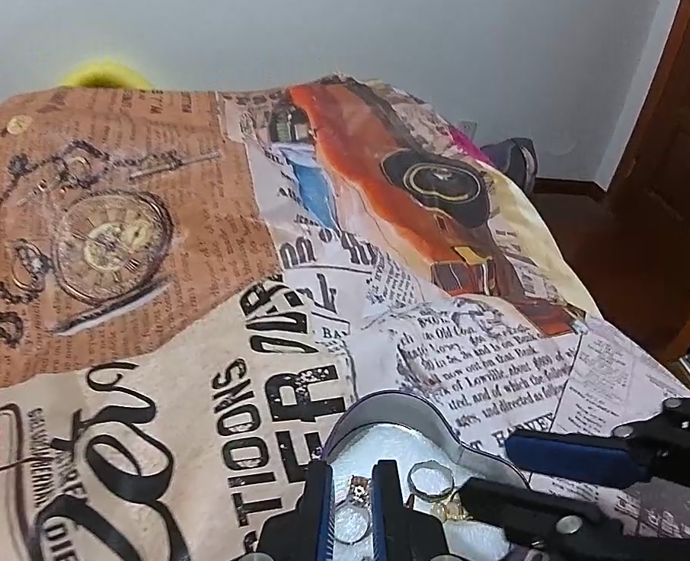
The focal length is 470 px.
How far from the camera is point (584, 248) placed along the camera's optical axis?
166.4 centimetres

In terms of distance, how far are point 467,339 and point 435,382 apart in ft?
0.154

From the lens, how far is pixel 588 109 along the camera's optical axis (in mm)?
1707

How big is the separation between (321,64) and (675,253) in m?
1.535

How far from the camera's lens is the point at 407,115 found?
0.670 meters

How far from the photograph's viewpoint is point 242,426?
0.698ft

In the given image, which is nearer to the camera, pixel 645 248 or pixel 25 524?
pixel 25 524

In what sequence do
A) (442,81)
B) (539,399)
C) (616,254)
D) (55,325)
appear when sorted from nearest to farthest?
(539,399)
(55,325)
(442,81)
(616,254)

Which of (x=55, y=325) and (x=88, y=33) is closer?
(x=55, y=325)

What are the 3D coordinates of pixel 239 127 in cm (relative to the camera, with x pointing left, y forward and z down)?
(15.0, 63.8, -22.2)

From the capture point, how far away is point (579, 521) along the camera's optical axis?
0.358 feet

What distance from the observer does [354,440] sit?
0.204m

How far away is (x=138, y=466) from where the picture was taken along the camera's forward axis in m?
0.218

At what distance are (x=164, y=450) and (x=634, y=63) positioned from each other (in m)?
2.192

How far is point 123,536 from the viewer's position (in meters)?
0.185

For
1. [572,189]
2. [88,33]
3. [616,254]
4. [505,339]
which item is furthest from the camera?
[572,189]

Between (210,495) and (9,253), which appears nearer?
(210,495)

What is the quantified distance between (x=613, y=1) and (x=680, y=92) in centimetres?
45.7

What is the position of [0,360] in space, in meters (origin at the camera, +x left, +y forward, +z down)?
(0.303, 0.326, 0.056)

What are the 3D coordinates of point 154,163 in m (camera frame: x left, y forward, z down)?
(0.205, 0.472, -0.133)

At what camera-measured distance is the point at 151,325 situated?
0.366 m

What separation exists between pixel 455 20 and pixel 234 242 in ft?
4.189

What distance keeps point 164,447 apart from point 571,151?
206.8cm
